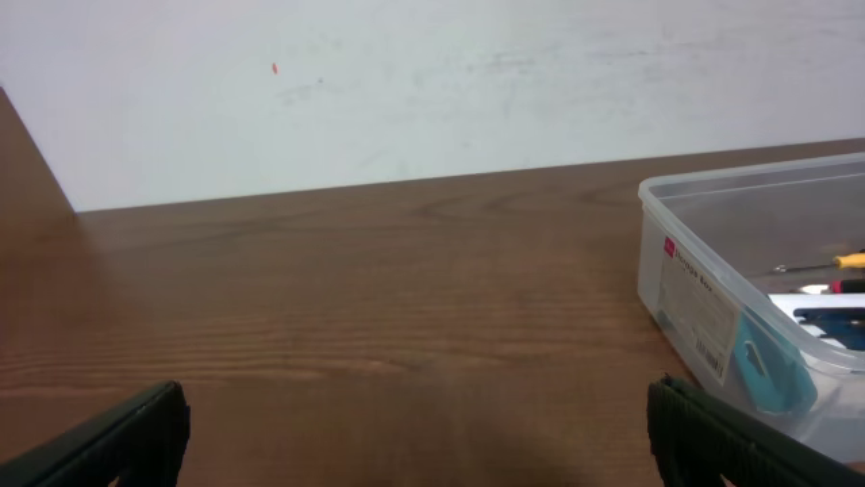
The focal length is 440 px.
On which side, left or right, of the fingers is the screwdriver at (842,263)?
right
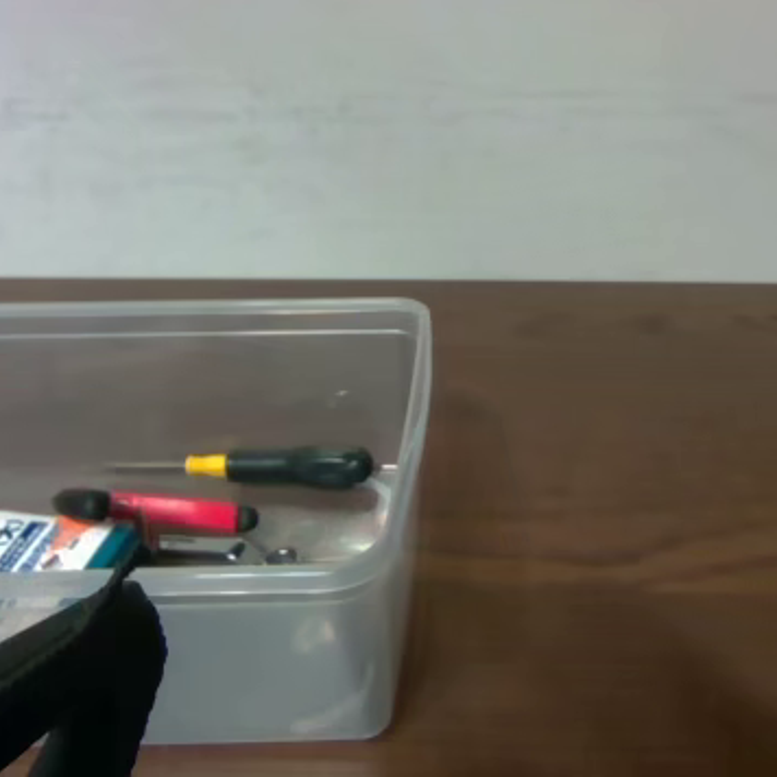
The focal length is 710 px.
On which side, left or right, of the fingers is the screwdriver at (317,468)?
left
